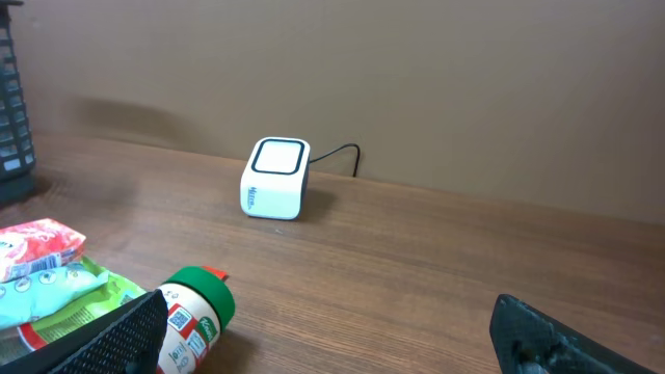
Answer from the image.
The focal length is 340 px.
Because of the red-orange packet at (40, 243), which side of the frame is the safe lane, left or right?
Answer: right
Cropping steadily from the right border, which object starts losing pixels first: the green packet at (24, 338) or the green lid at (192, 276)?
Answer: the green lid
If this image were projected onto a see-through screen, is the green packet at (24, 338) on the right or left for viewers behind the screen?
Answer: right
